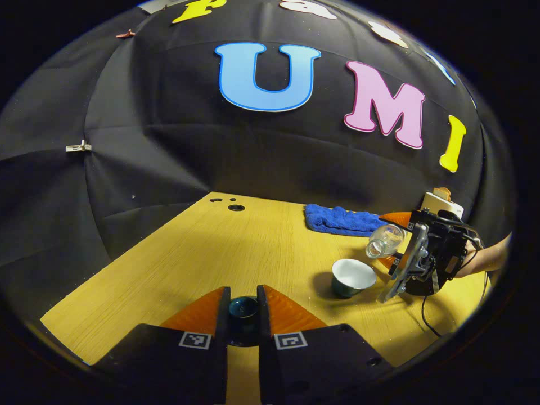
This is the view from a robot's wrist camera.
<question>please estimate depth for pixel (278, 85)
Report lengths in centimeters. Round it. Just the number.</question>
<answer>44</answer>
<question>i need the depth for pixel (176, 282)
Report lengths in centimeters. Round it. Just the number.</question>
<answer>22</answer>
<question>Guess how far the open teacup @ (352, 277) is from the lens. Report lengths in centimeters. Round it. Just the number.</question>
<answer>26</answer>
